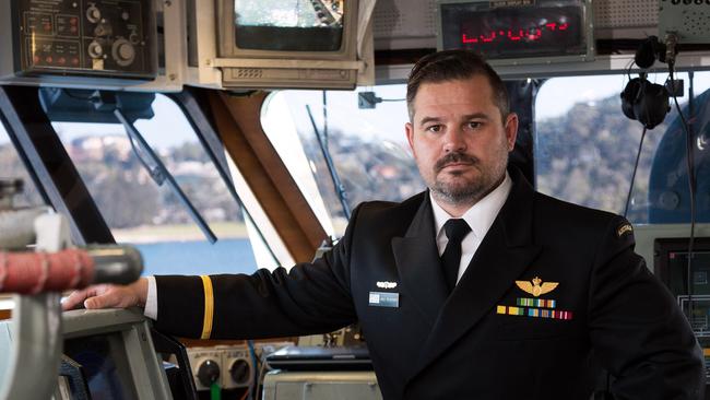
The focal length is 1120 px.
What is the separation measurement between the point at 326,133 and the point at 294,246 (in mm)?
519

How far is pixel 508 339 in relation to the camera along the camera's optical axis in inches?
95.8

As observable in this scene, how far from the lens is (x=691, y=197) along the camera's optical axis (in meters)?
4.09

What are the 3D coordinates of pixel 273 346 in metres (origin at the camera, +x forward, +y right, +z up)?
(4.04, -0.29, -0.53)

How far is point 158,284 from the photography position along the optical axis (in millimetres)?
2496

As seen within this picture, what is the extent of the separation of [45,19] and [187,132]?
4.61ft

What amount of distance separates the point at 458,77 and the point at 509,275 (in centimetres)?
45

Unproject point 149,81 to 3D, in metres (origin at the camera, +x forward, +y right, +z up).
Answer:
(3.74, -0.69, 0.39)

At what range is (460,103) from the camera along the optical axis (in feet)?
8.01

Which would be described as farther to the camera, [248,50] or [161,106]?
[161,106]

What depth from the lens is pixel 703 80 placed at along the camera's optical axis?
4445 mm

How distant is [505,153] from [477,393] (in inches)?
21.0

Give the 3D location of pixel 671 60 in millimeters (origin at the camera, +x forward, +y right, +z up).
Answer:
(3893, 1096, 483)

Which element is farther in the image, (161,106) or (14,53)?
(161,106)

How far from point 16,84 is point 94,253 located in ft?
9.42

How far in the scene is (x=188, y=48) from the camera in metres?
3.84

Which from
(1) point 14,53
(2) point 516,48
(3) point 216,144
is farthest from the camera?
(3) point 216,144

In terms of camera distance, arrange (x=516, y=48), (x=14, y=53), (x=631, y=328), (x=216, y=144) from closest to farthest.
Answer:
(x=631, y=328) < (x=14, y=53) < (x=516, y=48) < (x=216, y=144)

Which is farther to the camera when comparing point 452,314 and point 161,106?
point 161,106

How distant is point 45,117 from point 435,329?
219 centimetres

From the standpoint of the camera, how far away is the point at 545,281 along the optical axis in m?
2.47

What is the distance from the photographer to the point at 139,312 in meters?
2.35

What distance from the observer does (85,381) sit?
2.00 metres
